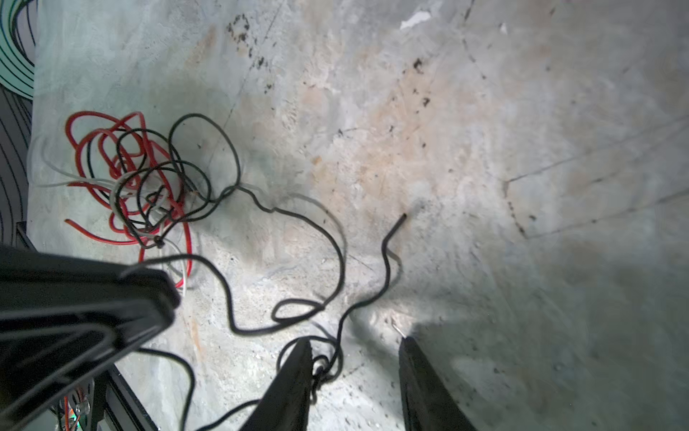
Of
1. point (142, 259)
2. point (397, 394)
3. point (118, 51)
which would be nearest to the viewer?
point (397, 394)

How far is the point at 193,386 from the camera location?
0.559 ft

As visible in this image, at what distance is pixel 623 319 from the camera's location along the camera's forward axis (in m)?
0.067

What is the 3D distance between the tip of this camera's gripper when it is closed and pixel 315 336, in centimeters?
3.0

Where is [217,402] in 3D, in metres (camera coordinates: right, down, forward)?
(-0.089, 0.116, 0.157)

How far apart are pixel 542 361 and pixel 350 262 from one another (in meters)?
0.072

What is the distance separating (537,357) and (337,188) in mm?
91

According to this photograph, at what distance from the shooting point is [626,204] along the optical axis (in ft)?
0.219

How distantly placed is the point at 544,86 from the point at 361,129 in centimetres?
6.3

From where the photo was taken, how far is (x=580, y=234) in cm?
7.2

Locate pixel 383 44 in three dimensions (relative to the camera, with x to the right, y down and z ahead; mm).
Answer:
(12, -65, 100)

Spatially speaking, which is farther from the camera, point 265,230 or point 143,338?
point 265,230

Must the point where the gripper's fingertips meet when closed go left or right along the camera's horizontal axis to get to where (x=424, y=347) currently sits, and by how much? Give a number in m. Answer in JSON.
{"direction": "right", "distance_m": 0.028}

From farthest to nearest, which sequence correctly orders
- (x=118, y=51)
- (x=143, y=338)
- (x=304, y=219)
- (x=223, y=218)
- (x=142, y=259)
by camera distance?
(x=118, y=51) > (x=142, y=259) > (x=223, y=218) > (x=304, y=219) > (x=143, y=338)

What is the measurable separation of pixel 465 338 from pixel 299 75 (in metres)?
0.130

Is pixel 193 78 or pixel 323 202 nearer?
pixel 323 202

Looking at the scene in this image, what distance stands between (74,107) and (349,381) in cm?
40.2

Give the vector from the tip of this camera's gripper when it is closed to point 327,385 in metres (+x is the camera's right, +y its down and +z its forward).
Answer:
(-0.012, 0.027, 0.021)

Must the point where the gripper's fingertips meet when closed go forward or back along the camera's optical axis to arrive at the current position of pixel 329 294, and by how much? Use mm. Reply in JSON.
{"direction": "forward", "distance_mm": 20}

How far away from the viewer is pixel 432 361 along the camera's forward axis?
0.092m

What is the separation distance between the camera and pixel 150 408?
0.201 m

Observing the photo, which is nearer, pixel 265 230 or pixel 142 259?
pixel 265 230

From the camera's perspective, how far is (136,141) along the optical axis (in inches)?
8.05

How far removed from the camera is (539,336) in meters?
0.077

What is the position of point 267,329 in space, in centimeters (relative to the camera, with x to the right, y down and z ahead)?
(-4.8, 6.1, 13.4)

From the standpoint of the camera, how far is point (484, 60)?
83mm

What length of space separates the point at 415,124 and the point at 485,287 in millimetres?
61
